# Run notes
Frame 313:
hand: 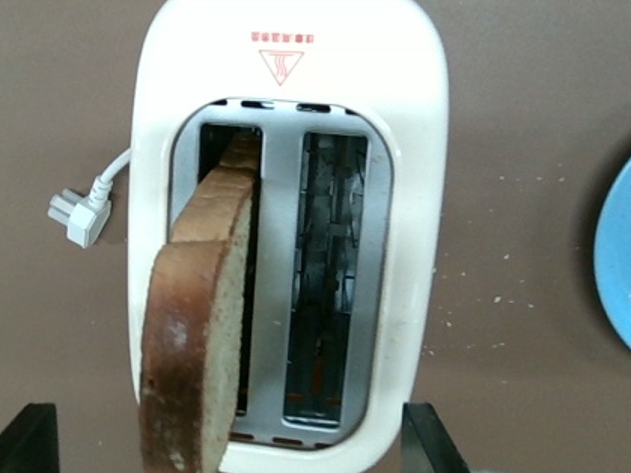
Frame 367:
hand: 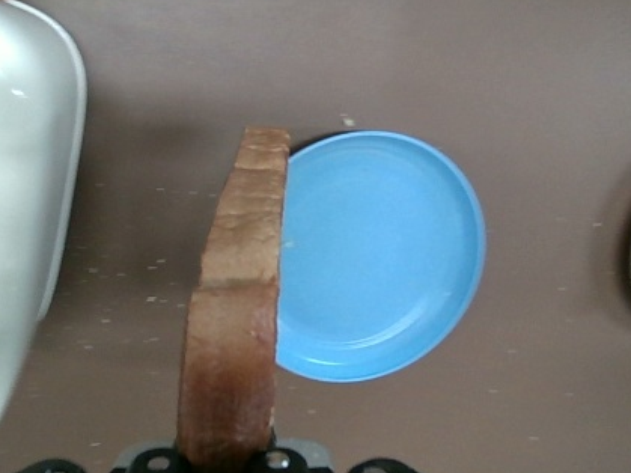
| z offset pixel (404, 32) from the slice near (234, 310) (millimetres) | 290 |
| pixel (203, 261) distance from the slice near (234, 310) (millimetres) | 21 |
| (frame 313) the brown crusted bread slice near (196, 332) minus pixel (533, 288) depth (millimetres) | -236 |
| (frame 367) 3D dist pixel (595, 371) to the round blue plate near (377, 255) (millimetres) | 270 |
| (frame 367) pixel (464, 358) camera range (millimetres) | 529 |
